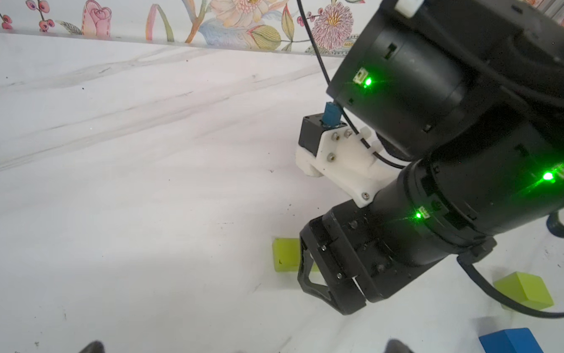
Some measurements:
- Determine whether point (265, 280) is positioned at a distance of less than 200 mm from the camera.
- No.
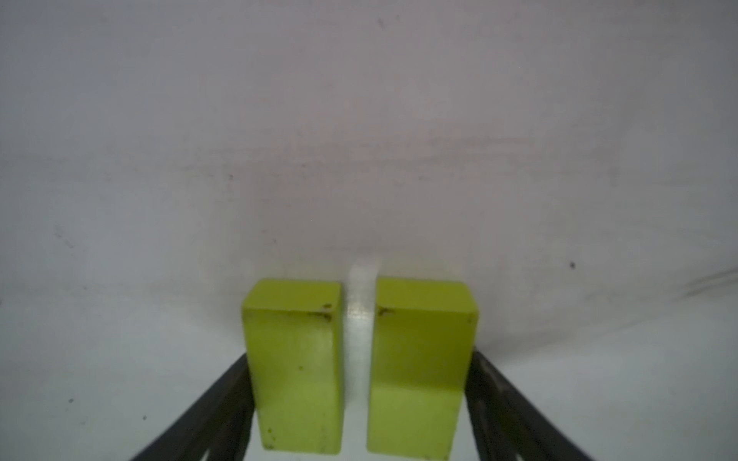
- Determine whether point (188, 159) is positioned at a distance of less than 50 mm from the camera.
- No.
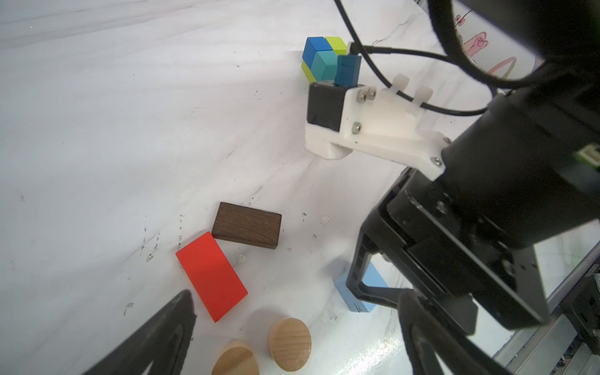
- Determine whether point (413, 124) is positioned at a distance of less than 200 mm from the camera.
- Yes.
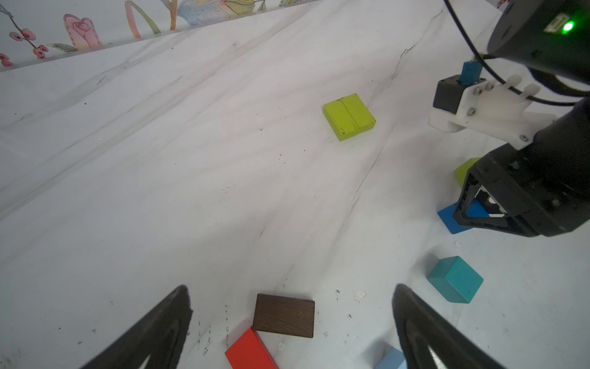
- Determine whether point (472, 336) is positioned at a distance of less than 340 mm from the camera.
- Yes.
